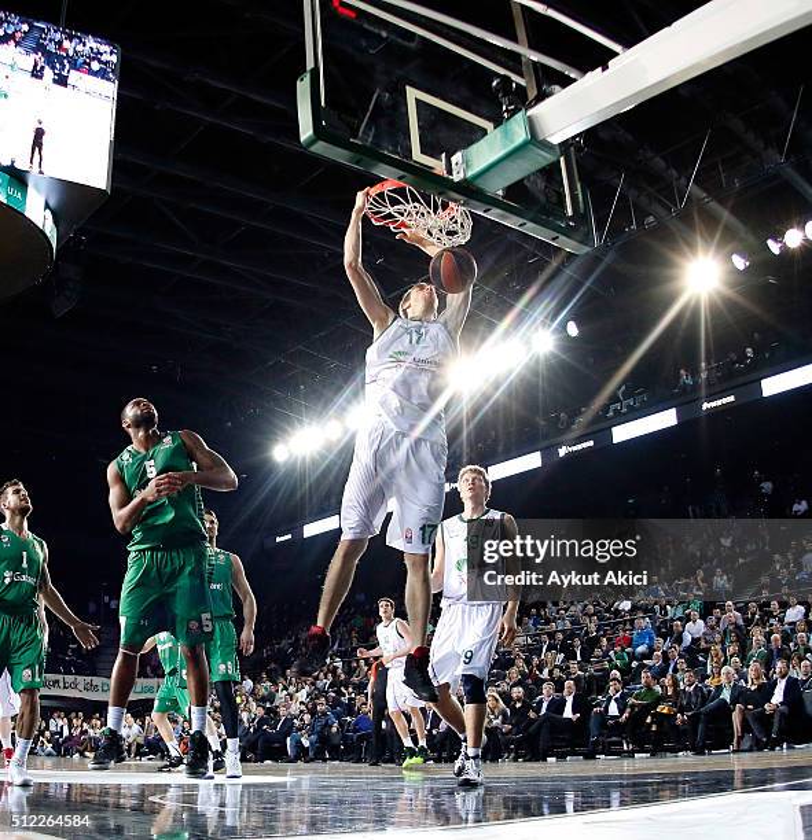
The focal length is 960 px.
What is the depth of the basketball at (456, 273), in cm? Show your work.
Opposite edges: (429, 270), (477, 270)
Physical span ≈ 26.0 cm
Span in the image = 477 - 429 = 48 px
Distance = focal length × physical span / span in the image = 960 × 26.0 / 48 = 520.0 cm
